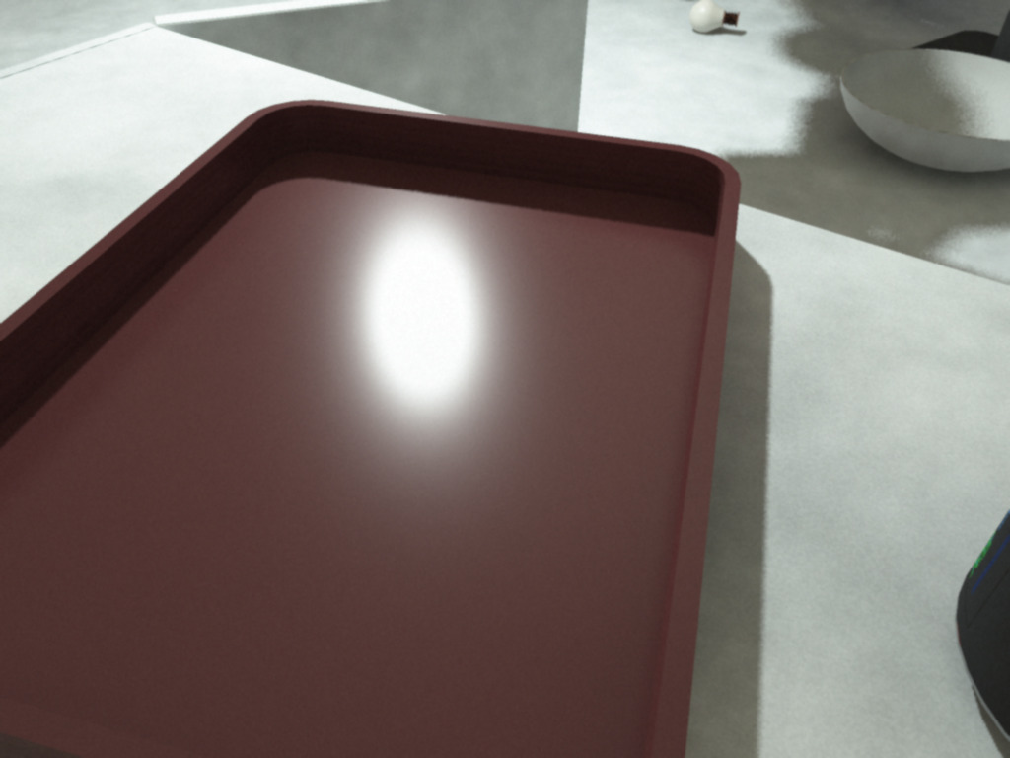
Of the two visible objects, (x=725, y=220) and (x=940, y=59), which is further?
(x=940, y=59)

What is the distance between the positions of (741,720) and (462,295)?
0.137 meters

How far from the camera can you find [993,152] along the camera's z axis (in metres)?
0.633

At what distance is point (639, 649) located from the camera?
6.12 inches

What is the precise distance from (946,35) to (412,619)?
1050 millimetres

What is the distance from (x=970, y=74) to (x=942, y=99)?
0.031m

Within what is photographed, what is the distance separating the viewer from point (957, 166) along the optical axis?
66.1 centimetres

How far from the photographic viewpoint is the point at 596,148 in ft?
0.916

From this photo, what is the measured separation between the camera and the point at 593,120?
2.496ft

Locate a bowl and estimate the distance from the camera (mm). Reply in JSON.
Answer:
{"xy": [933, 104], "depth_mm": 770}

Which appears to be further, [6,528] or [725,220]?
[725,220]

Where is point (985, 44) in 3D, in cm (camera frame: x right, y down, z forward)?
(52.7, -36.6, 89.9)

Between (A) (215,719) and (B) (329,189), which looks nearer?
(A) (215,719)

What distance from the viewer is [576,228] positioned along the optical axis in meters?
0.269

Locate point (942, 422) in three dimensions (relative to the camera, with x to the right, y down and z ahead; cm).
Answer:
(11.1, 1.1, 20.8)

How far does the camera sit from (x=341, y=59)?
0.465 meters

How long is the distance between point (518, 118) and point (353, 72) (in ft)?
0.373

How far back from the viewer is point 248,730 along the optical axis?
0.468 ft
